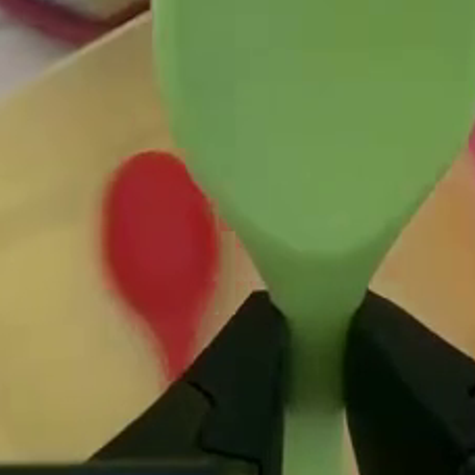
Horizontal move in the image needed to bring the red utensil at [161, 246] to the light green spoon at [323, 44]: right.
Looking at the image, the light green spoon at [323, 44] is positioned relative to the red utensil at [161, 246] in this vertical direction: up.
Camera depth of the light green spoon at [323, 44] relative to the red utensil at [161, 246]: closer.
